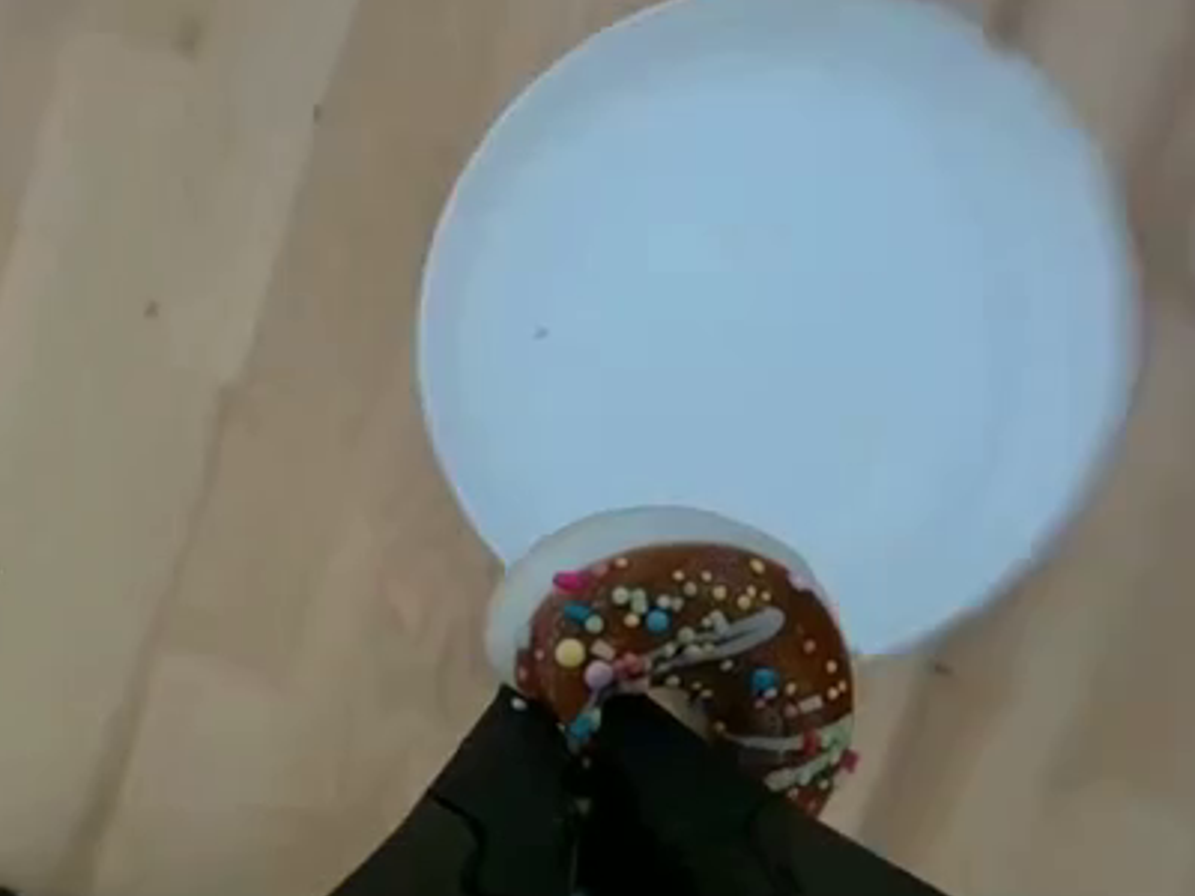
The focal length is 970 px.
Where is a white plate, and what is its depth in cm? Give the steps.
Pixel: (778, 312)
Edges: (446, 211), (1129, 386)
Size in pixels = √((1129 - 446)² + (386 - 211)²) = 705 px
True size ≈ 19.2 cm
Depth = focal length × true size / size in pixels = 970 × 19.2 / 705 = 26.4 cm
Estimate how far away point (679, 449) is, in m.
0.28
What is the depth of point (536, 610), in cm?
10.0
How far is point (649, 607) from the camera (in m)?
0.10
